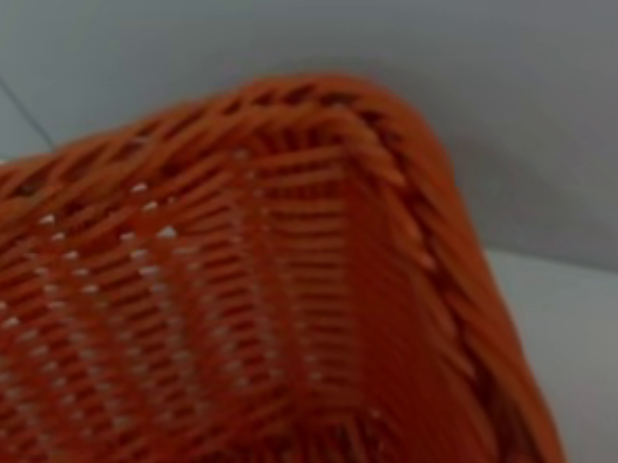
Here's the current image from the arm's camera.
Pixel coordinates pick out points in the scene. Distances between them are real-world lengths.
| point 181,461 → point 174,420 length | 13 millimeters |
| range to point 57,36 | 335 millimeters |
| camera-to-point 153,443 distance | 362 millimeters |
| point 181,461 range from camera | 364 millimeters |
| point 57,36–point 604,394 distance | 176 millimeters |
